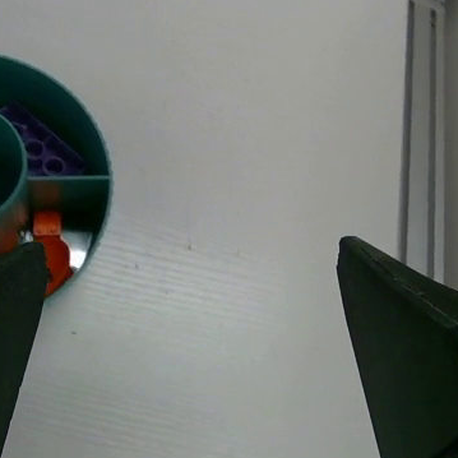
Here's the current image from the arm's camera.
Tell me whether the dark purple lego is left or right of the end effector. left
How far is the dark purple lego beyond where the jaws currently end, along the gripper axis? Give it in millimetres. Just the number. 127
